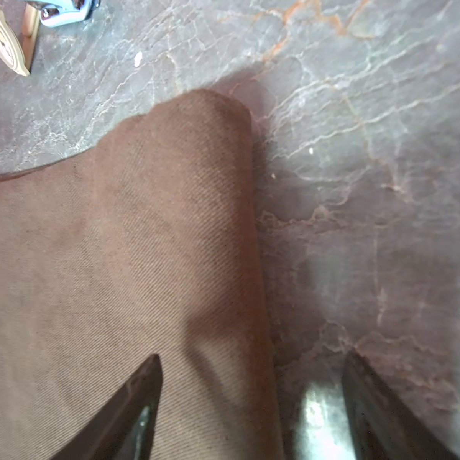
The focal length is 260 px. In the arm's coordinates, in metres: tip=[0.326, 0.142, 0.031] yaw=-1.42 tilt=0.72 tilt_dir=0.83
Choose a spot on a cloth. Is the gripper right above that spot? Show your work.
Cloth: at (93, 261)
Where the gripper would land: (267, 351)
Error right in the image ≈ -0.087 m
Error up in the image ≈ 0.035 m
Image right, in the arm's axes = (cos(yaw), sin(yaw)) = (cos(-1.42), sin(-1.42)) = (0.150, -0.989)
Image up, in the arm's axes = (-sin(yaw), cos(yaw)) = (0.989, 0.150)
Move = error right · image right + error up · image up = -0.087 · (0.150, -0.989) + 0.035 · (0.989, 0.150) = (0.022, 0.091) m
Goal = tip + move = (0.326, 0.142) + (0.022, 0.091) = (0.348, 0.233) m
Distance to move = √(0.022² + 0.091²) = 0.094 m
Lined up (within 0.02 m)? 0.094 ≥ 0.02, so no
